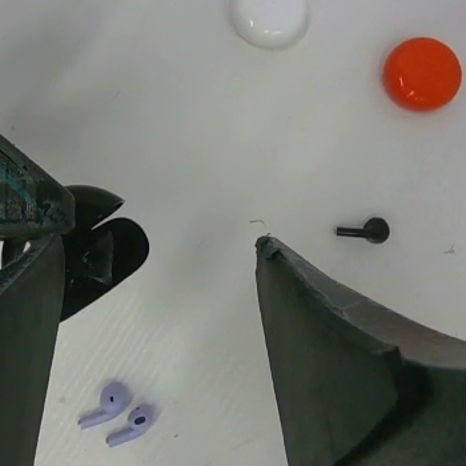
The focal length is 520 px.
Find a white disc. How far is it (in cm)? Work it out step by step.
Pixel: (269, 9)
Edges: (229, 12), (308, 12)
Size in pixels = 308 - 229 = 79 px
True size ≈ 5.1 cm
Distance = focal length × true size / size in pixels = 520 × 5.1 / 79 = 33.6 cm
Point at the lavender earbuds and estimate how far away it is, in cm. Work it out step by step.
Pixel: (116, 413)
Edges: (84, 428), (125, 387)
Size in pixels = √((125 - 84)² + (428 - 387)²) = 58 px
True size ≈ 3.3 cm
Distance = focal length × true size / size in pixels = 520 × 3.3 / 58 = 29.6 cm
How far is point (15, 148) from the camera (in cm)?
15.8
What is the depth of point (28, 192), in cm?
15.7
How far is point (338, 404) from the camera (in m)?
0.08
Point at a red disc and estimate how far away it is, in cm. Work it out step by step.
Pixel: (422, 73)
Edges: (382, 74), (462, 74)
Size in pixels = 462 - 382 = 80 px
True size ≈ 5.0 cm
Distance = focal length × true size / size in pixels = 520 × 5.0 / 80 = 32.5 cm
